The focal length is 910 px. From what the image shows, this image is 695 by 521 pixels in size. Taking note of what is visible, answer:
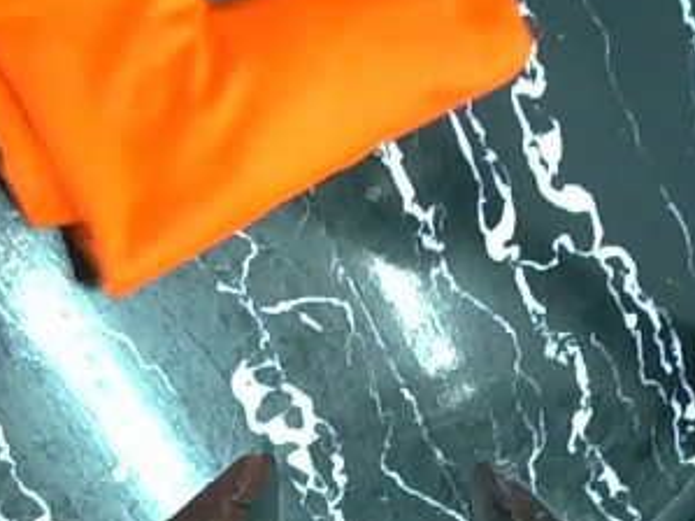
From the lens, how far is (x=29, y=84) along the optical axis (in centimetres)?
28.2

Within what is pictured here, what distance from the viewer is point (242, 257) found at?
340mm

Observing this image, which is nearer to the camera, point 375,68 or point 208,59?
point 208,59

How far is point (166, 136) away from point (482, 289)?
161 millimetres

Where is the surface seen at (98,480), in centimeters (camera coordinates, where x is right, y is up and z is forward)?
(-8.7, -7.7, 31.3)

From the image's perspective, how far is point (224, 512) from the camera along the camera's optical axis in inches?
4.30

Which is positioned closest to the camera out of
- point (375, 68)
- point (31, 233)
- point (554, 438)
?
point (31, 233)

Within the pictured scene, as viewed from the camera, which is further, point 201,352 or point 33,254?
point 201,352

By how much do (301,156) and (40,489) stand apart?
14.4 cm

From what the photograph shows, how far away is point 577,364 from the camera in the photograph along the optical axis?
0.42 meters

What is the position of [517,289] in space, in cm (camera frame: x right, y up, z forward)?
(7.6, -1.3, 40.6)

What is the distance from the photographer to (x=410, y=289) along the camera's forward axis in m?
0.38

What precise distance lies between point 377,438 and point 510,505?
0.26 m

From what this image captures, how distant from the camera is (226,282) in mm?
337

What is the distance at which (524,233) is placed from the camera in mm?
407

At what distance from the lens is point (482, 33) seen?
35.2 centimetres

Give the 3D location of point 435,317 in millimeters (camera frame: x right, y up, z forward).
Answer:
(38, -25, 383)

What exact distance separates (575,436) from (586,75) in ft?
0.55

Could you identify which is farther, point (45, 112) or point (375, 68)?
point (375, 68)

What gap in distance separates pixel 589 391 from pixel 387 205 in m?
0.14

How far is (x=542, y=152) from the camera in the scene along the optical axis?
0.41 metres

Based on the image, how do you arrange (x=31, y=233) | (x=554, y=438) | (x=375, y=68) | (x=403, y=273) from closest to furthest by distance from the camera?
1. (x=31, y=233)
2. (x=375, y=68)
3. (x=403, y=273)
4. (x=554, y=438)

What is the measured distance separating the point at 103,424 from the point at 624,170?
10.57 inches
